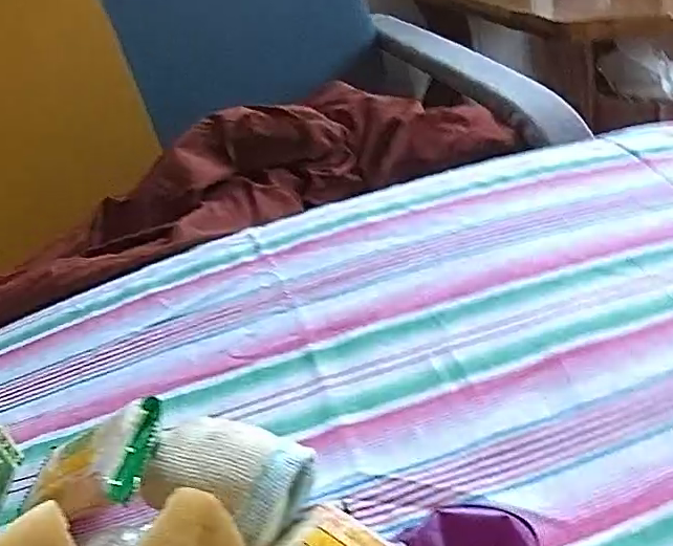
In three-dimensional space, how far apart are the spot at (568, 457) and the spot at (251, 232)? Give it in inches.
=> 12.4 in
Please tell me the depth of the spot at (242, 439) as seen from the camera. Give it in inches.
=> 11.2 in
how far past the spot at (568, 457) is the spot at (251, 232), depth-wise
Give it in inches.
=> 8.9 in
Compare the spot at (270, 83) with the spot at (388, 334): which one is closer to the camera?
=> The spot at (388, 334)
The spot at (118, 306) — depth? Give it in inches.
=> 18.3 in
